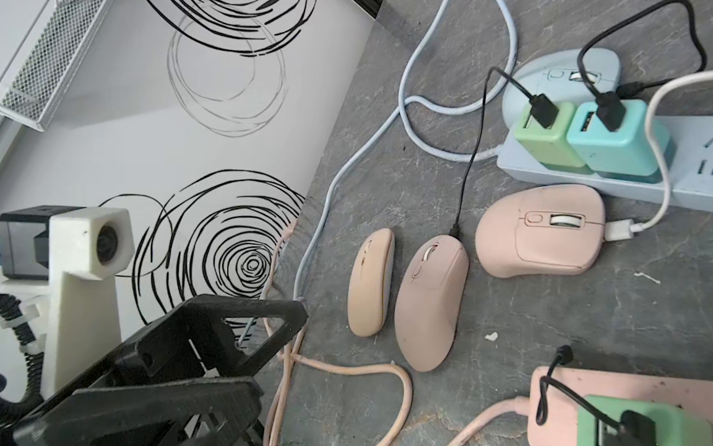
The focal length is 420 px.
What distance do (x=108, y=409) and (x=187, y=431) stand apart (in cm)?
6.0

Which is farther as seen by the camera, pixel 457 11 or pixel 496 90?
pixel 457 11

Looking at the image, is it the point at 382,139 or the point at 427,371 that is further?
the point at 382,139

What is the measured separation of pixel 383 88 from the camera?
643mm

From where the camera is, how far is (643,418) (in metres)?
0.140

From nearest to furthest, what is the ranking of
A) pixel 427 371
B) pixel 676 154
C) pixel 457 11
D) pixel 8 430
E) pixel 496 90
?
pixel 676 154
pixel 8 430
pixel 427 371
pixel 496 90
pixel 457 11

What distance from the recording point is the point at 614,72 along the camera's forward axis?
0.278m

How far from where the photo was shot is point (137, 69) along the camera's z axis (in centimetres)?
68.4

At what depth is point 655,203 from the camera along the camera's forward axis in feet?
0.784

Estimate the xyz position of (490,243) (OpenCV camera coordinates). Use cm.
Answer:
(10.1, 1.4, 30.0)

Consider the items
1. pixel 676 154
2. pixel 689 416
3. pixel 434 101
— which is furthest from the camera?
pixel 434 101

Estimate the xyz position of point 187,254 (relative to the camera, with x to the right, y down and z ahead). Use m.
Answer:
(-0.269, 0.047, 0.722)

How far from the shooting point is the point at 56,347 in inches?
8.74

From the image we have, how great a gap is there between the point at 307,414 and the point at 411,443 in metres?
0.175

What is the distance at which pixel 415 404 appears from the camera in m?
0.348

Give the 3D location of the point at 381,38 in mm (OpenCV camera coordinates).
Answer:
(48, -302, 729)

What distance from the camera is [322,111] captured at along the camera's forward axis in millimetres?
821

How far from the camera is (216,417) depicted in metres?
0.192

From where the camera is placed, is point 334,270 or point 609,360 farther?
point 334,270

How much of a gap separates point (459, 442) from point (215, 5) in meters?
0.724

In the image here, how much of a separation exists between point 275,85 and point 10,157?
38.2 cm

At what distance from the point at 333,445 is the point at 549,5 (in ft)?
1.510

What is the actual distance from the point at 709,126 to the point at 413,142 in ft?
1.090
